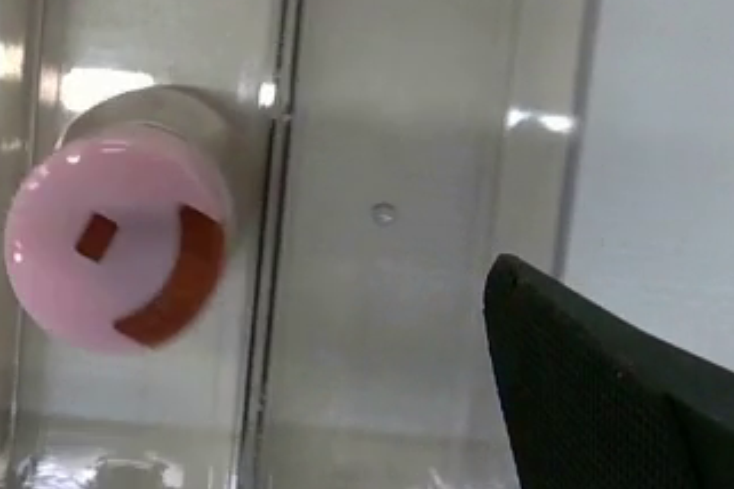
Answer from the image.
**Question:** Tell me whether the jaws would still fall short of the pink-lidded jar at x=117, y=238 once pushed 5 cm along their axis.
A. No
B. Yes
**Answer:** A

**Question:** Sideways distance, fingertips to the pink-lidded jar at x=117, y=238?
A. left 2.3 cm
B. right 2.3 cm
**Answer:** A

